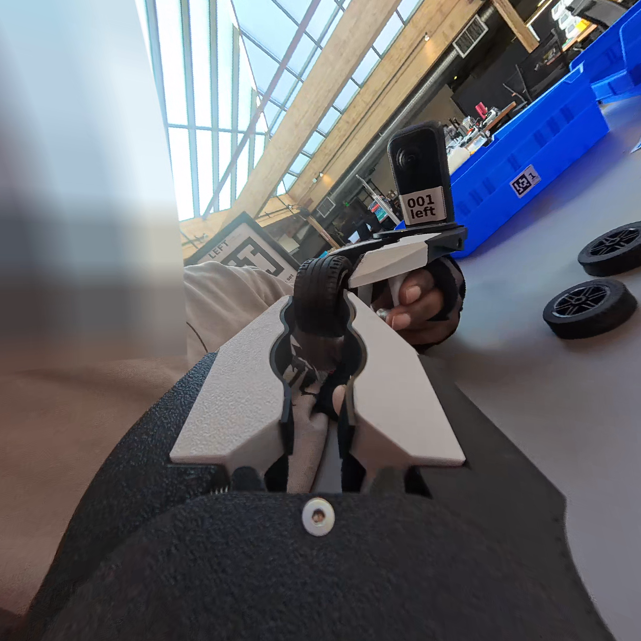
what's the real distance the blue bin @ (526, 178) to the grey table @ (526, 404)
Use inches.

16.2in

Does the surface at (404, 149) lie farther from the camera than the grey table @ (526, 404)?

Yes

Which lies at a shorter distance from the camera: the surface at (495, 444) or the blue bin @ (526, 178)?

The surface at (495, 444)

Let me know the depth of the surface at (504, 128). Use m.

0.558m

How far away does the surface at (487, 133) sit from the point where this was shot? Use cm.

213.4cm

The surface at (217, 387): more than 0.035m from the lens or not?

Yes

